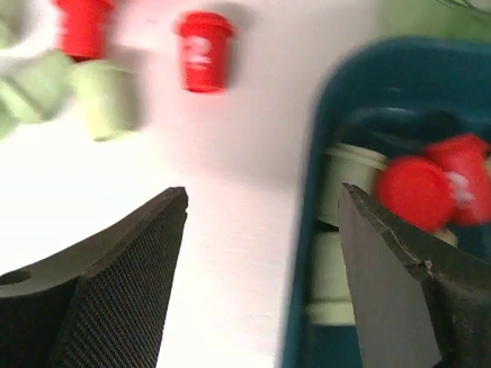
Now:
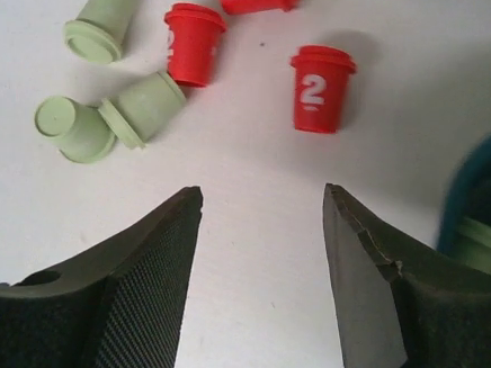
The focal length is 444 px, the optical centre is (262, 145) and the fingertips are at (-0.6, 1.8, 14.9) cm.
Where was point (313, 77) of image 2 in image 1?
[197, 38]
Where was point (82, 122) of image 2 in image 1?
out of view
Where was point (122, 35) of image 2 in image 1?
[11, 18]
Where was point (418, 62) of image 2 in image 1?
[288, 25]
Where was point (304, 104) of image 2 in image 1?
[191, 63]
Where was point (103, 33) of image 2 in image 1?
out of view
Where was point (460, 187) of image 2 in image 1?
[322, 115]
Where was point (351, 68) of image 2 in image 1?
[231, 30]
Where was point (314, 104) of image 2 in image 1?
[200, 63]
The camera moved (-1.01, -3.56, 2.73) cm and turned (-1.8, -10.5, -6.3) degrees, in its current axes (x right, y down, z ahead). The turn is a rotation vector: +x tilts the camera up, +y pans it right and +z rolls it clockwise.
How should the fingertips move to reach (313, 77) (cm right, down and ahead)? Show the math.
Match in image 1: (197, 38)
Lens distortion: small
With the camera's turn undone = (197, 38) rotated by (1.8, 10.5, 6.3) degrees = (291, 22)
Parallax in y = 22 − 77 = -55 px
Pixels from centre = 22 − 145 = -123 px
Depth = (focal length × move down − pixels from centre × move ahead) ÷ parallax = (444 × (-3.56) − (-123) × 2.73) ÷ (-55) = (-1580.64 − (-335.79)) ÷ (-55) = -1244.85 ÷ (-55) = 22.6 cm
Right of the camera = (x − centre x) × depth ÷ focal length = (313 − 262) × 22.6 ÷ 444 = 2.6 cm
Down from the camera = (y − centre y) × depth ÷ focal length = (77 − 145) × 22.6 ÷ 444 = -3.5 cm
From the fingertips = (right, down, depth) − fingertips = (2.6, -3.5, 22.6) − (-0.6, 1.8, 14.9) = (3.2, -5.3, 7.7) cm
Is that point where the fingertips would close? no
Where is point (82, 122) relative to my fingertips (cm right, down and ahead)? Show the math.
Match in image 1: out of view, so can't triangulate
Depth ≈ 23.9 cm
Right of the camera = (x − centre x) × depth ÷ focal length = (82 − 262) × 23.9 ÷ 444 = -9.7 cm
Down from the camera = (y − centre y) × depth ÷ focal length = (122 − 145) × 23.9 ÷ 444 = -1.2 cm
From the fingertips = (right, down, depth) − fingertips = (-9.7, -1.2, 23.9) − (-0.6, 1.8, 14.9) = (-9.1, -3.0, 9.0) cm
Is that point where the fingertips would close? no
